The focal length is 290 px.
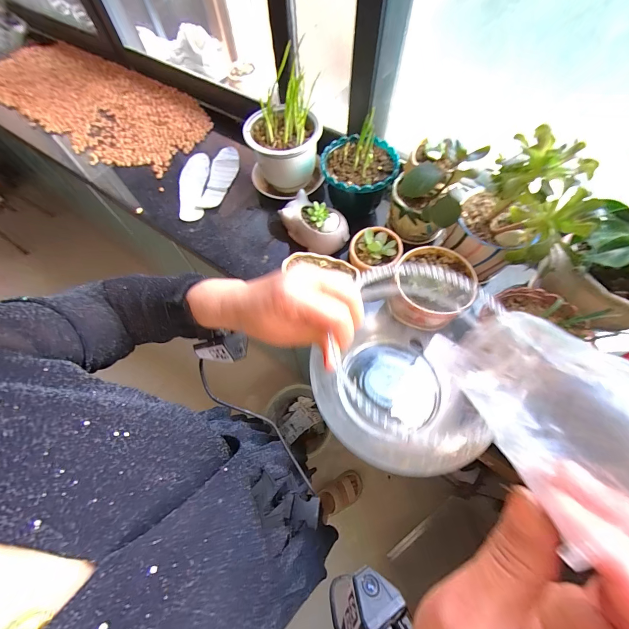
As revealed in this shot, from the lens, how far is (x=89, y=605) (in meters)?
0.151

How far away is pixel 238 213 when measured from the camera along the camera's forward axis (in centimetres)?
64.6

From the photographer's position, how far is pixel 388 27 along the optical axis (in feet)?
1.599

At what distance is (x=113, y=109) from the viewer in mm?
778

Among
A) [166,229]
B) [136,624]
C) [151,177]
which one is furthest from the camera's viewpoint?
[151,177]

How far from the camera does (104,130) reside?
746 millimetres

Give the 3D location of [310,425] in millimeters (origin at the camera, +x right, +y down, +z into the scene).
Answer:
(-15, 442, 1140)

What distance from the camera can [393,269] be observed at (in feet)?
0.830

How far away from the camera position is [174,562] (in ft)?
0.596

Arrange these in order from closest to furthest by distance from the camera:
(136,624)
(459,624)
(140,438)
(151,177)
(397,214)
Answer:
(459,624), (136,624), (140,438), (397,214), (151,177)

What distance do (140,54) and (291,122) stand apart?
0.553 m

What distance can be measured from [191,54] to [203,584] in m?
1.144

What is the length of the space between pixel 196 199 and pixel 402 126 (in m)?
0.497

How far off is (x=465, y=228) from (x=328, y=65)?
469 millimetres

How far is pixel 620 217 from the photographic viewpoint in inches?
14.38

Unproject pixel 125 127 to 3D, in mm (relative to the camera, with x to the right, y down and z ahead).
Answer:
(-491, -485, 746)

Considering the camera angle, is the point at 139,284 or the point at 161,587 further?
the point at 139,284

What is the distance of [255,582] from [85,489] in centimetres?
13.9

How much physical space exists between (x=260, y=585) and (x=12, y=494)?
17.4 centimetres

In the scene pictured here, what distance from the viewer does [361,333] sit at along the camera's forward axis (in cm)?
32.9

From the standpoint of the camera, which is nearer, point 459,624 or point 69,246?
point 459,624

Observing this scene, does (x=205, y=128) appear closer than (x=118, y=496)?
No

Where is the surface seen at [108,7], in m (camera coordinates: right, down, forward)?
(-0.488, -0.726, 0.679)
